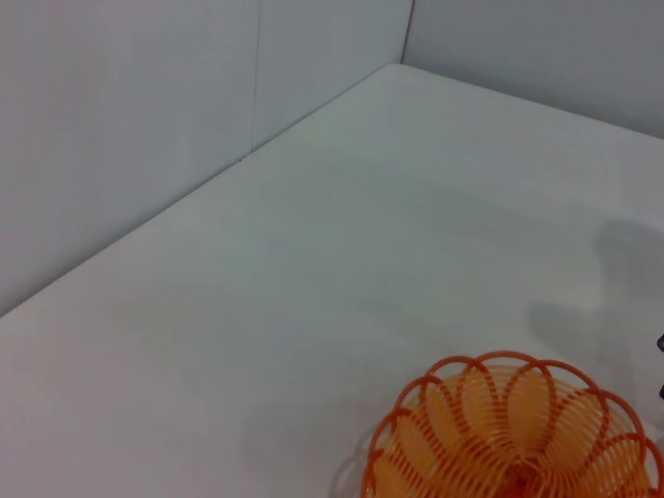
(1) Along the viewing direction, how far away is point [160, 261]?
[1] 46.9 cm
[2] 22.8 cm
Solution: 1
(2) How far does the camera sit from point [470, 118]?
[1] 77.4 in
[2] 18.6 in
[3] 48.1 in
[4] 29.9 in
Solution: 4
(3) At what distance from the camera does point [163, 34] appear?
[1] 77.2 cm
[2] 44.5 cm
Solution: 2
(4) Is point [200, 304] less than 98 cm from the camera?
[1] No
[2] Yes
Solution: 2
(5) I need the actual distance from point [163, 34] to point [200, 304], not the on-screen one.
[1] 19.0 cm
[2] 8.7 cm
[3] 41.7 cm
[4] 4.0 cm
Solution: 1
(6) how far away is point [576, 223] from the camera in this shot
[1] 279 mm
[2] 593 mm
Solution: 2
